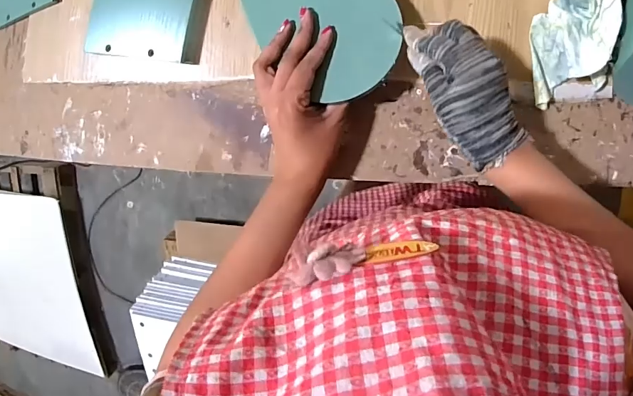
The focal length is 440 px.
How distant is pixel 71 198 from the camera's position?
1.499 metres

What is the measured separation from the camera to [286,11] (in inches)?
16.83

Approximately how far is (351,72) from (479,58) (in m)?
0.127

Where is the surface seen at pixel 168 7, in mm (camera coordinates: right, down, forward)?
(-178, -201, 441)

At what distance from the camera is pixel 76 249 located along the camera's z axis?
1.553 m

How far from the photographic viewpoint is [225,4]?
459 millimetres

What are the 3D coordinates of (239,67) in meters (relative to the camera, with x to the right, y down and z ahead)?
(-0.091, -0.141, 0.472)

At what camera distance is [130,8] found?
0.449 meters

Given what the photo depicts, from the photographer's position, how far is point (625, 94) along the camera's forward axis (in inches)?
16.08

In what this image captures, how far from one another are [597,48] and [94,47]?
585 millimetres

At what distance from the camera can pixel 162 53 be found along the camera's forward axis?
0.461m

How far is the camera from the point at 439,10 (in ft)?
1.417

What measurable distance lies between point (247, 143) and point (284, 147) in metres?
0.086

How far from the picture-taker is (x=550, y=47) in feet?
1.359

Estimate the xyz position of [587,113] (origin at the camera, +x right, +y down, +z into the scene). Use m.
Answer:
(0.317, -0.098, 0.439)

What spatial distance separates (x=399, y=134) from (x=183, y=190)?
108.8 cm
